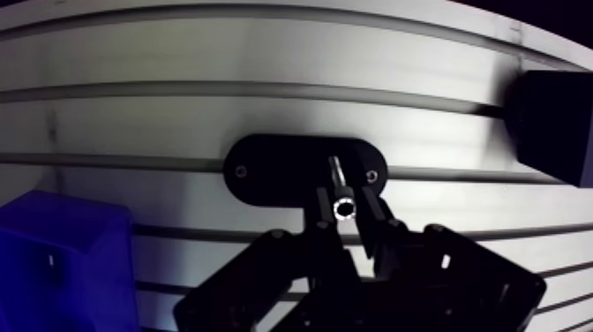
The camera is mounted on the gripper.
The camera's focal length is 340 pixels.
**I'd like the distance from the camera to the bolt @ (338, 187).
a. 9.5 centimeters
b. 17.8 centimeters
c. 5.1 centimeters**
b.

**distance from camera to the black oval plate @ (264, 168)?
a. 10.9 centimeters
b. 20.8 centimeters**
b.

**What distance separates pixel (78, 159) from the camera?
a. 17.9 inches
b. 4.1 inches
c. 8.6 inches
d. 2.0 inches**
c.

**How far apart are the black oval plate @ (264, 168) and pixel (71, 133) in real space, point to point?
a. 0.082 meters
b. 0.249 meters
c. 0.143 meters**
c.

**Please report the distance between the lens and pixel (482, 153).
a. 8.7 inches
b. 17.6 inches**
a.

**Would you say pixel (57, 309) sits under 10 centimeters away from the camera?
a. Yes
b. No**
b.

